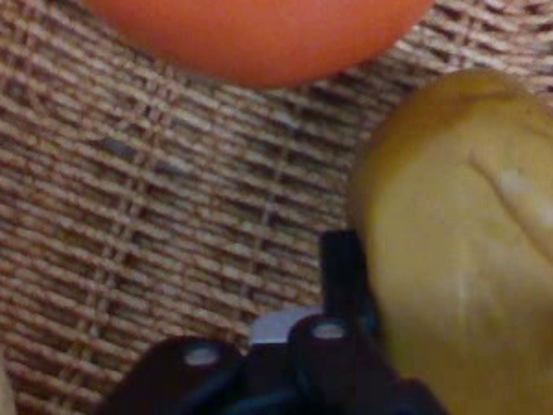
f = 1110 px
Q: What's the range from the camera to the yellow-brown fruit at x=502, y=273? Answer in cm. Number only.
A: 16.8
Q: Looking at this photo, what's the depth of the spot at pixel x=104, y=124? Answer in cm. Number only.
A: 24.4
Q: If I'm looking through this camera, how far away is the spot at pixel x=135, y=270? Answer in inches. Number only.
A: 9.5
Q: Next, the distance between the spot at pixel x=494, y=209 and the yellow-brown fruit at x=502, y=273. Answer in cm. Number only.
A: 1.0
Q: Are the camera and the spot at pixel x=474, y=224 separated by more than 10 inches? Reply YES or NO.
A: NO.
